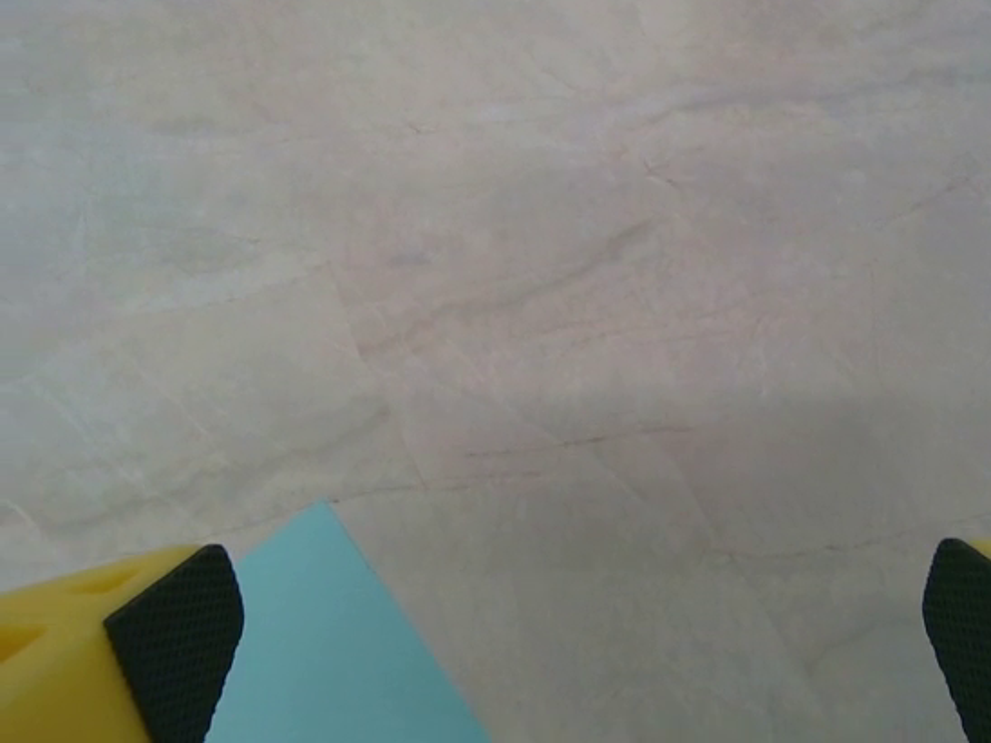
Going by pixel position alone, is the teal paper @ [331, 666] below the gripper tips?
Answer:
Yes.
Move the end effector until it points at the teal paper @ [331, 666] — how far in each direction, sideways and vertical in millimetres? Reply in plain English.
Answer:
Roughly 55 millimetres to the left and 69 millimetres down.
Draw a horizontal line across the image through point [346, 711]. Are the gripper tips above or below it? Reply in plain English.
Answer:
In the image, the gripper tips are above point [346, 711].
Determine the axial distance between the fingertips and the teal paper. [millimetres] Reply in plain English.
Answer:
Looks like 39 millimetres.
